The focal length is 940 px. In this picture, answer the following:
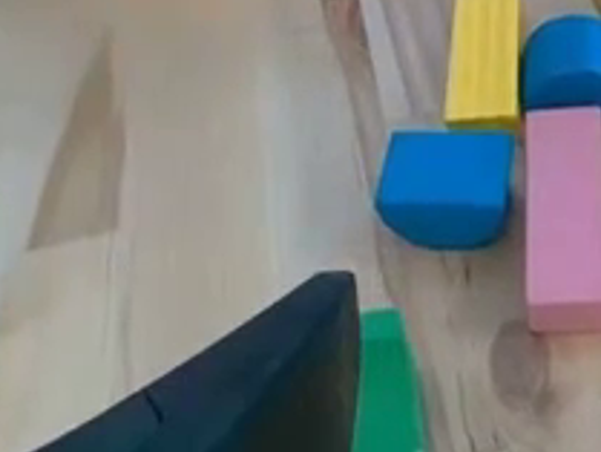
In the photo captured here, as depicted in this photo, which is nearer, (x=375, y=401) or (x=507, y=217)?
(x=375, y=401)

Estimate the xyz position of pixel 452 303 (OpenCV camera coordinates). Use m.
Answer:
(0.045, 0.023, 0.271)

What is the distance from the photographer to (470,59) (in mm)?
316

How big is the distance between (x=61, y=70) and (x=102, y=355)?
14.7 cm

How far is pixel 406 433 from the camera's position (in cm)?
22.8

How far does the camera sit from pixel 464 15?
33.3 centimetres

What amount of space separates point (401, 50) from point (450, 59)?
0.82 inches

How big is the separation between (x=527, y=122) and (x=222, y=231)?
0.343ft

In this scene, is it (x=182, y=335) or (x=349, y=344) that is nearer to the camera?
(x=349, y=344)

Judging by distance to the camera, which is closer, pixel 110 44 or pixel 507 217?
pixel 507 217

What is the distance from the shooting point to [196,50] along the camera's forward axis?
383 millimetres

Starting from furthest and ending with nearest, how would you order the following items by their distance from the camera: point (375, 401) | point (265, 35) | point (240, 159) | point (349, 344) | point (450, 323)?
point (265, 35) → point (240, 159) → point (450, 323) → point (375, 401) → point (349, 344)

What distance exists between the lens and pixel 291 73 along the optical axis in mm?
359

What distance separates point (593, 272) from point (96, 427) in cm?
19.6

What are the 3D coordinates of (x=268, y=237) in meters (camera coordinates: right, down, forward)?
(-0.009, 0.003, 0.308)

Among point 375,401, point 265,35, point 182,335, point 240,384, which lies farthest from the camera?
point 265,35

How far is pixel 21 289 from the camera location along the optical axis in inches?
12.68

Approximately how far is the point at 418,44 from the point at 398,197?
0.325ft

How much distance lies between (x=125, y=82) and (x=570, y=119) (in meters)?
0.181

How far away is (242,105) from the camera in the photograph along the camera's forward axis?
35.3 centimetres

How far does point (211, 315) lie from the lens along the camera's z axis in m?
0.294

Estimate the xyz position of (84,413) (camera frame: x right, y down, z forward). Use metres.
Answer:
(-0.058, 0.052, 0.284)

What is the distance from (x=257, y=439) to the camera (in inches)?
3.01
